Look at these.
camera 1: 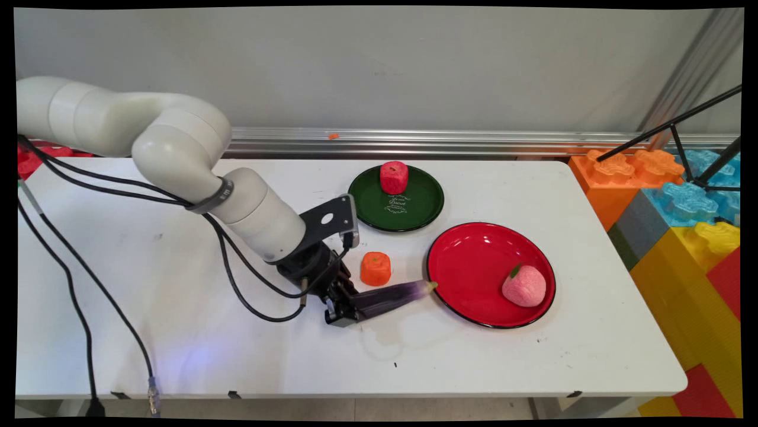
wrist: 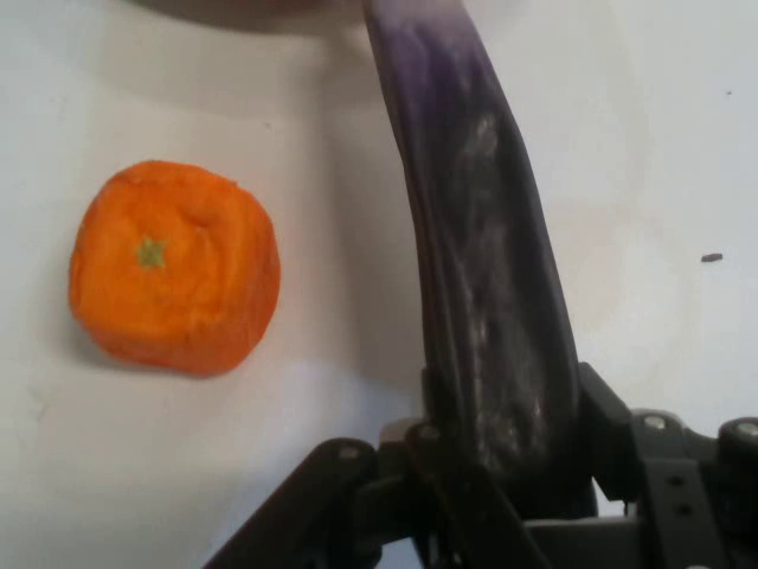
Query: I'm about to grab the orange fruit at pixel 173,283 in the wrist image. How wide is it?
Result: approx. 65 mm
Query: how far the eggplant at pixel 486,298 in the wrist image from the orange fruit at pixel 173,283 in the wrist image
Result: approx. 84 mm
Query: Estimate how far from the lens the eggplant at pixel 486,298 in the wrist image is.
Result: approx. 169 mm
